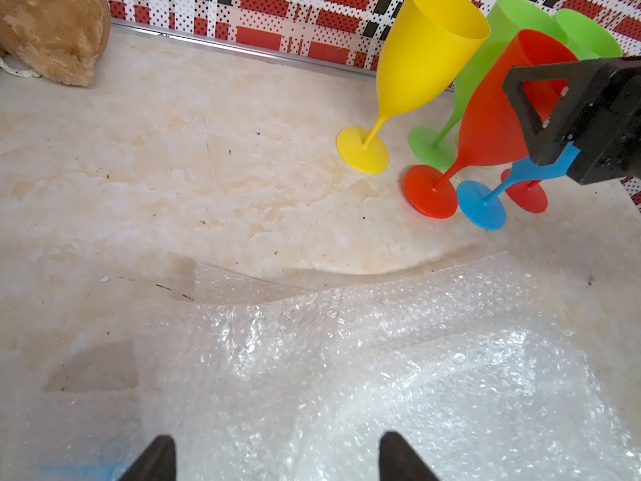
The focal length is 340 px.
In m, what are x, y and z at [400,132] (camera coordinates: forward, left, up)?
(0.511, -0.110, 0.143)

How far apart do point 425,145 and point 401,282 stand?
22.7cm

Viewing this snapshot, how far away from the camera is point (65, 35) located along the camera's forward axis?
0.979ft

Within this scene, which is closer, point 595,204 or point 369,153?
point 369,153

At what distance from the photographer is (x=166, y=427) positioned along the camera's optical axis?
0.743 ft

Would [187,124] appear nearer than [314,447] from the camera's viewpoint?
No

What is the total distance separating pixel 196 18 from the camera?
48.1cm

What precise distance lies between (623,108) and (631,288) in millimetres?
397

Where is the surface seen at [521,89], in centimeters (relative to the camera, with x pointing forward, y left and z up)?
(30.4, -15.9, 11.3)

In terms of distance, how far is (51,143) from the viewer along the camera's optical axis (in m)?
0.30

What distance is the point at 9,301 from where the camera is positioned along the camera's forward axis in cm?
22.7

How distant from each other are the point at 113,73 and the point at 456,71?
1.194 feet

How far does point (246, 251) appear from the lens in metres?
0.33

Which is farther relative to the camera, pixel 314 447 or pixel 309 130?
pixel 309 130

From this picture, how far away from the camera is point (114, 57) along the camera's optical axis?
381mm

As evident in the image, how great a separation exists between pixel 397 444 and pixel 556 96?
12.01 inches

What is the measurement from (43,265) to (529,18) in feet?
1.75

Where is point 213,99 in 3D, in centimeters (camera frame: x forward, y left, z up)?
(40.8, 13.3, 16.1)

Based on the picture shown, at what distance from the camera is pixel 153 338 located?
25.5 centimetres

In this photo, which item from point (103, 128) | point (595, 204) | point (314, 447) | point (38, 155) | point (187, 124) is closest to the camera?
point (314, 447)

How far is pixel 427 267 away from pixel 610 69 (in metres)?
0.22

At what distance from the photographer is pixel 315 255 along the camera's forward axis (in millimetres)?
354

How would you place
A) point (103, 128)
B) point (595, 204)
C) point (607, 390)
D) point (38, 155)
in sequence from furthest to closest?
point (595, 204)
point (607, 390)
point (103, 128)
point (38, 155)
